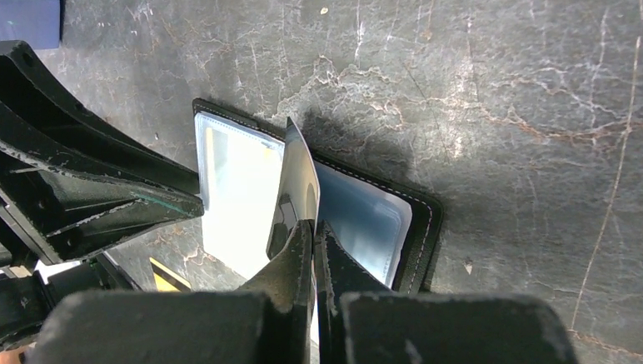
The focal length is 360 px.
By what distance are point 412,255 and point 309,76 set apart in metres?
0.084

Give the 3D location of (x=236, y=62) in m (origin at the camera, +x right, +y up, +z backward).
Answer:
(-0.044, 0.061, -0.184)

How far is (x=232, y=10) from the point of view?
0.570 feet

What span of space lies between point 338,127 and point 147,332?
0.125 meters

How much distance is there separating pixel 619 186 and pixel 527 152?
2.3 cm

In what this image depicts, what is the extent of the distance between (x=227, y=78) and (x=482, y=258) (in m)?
0.150

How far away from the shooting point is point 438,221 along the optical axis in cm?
12.7

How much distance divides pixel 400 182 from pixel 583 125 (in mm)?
59

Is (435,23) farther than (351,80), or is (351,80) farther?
(351,80)

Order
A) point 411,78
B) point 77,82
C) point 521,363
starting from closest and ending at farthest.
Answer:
point 521,363 → point 411,78 → point 77,82

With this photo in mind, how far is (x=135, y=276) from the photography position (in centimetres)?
42.9

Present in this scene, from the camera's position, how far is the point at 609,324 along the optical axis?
0.102m

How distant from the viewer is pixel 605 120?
0.090m

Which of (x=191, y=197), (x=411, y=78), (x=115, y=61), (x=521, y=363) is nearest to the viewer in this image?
(x=521, y=363)

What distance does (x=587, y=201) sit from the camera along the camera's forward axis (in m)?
0.097

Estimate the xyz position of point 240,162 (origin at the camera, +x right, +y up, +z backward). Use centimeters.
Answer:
(-4.3, 1.0, -19.0)

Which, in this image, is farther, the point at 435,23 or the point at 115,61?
the point at 115,61

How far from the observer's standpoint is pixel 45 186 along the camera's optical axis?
183 millimetres

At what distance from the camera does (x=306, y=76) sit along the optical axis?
15.4 centimetres

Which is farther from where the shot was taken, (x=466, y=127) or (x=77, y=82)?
(x=77, y=82)

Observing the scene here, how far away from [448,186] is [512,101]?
0.034 meters

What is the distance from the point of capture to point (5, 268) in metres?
0.179

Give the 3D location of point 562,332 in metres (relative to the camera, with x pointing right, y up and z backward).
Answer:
(0.022, -0.013, -0.032)
